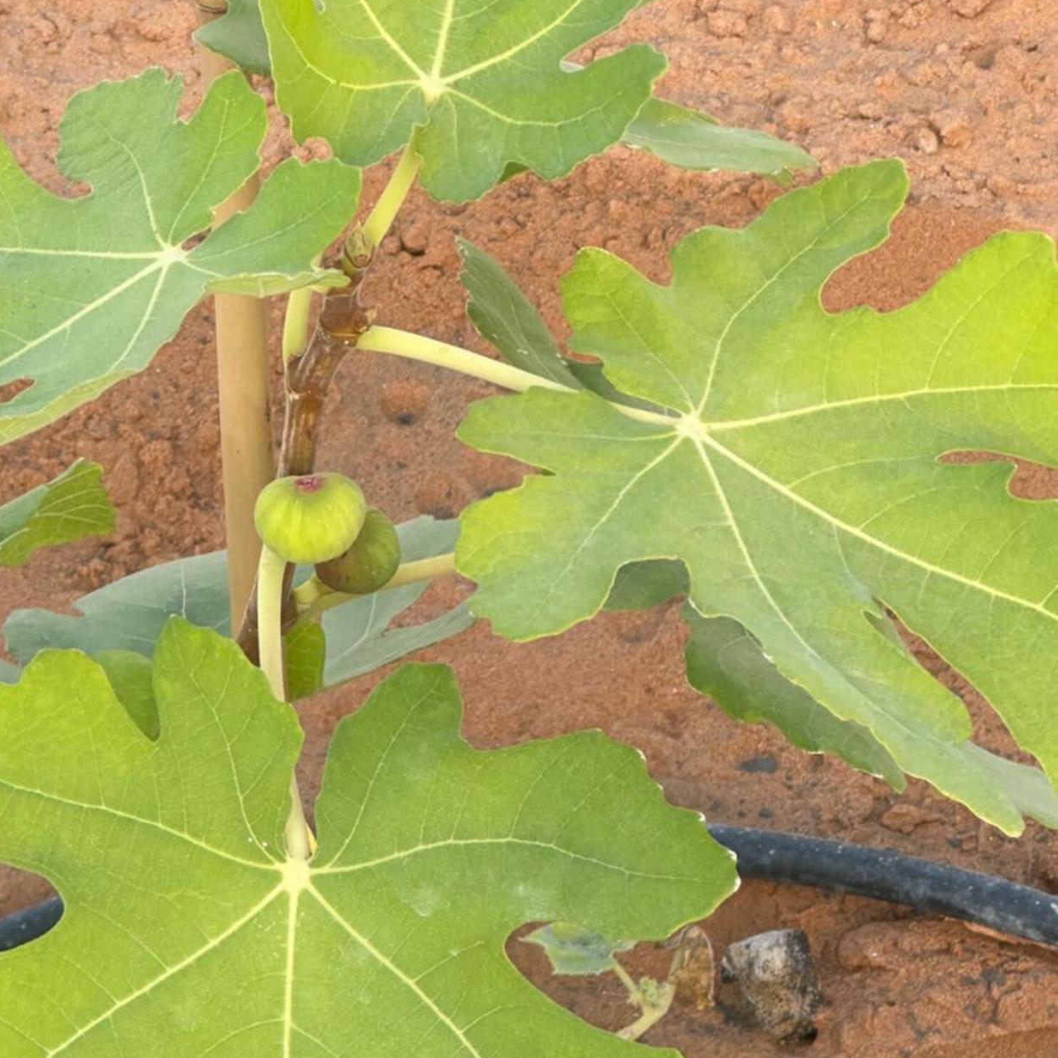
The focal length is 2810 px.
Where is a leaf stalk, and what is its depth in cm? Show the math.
Position in the image: (275, 677)
Opposite edges: (264, 544), (302, 862)
Size in the image = sqrt((302 - 264)**2 + (862 - 544)**2) = 320 px
Physical size ~ 7.2 cm
Depth = focal length * physical size / size in the image = 2810 * 7.2 / 320 = 63.2 cm
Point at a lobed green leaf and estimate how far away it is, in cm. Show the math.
Position in the image: (210, 606)
Opposite edges: (5, 623), (469, 609)
Size in the image = sqrt((469 - 5)**2 + (623 - 609)**2) = 464 px
Physical size ~ 14.1 cm
Depth = focal length * physical size / size in the image = 2810 * 14.1 / 464 = 85.4 cm
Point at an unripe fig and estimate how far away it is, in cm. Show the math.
Position in the image: (309, 515)
Opposite edges: (254, 524), (363, 507)
Size in the image = sqrt((363 - 254)**2 + (524 - 507)**2) = 110 px
Physical size ~ 2.4 cm
Depth = focal length * physical size / size in the image = 2810 * 2.4 / 110 = 61.3 cm
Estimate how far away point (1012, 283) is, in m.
0.606
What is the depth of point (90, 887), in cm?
59.2
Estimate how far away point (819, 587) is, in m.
0.599
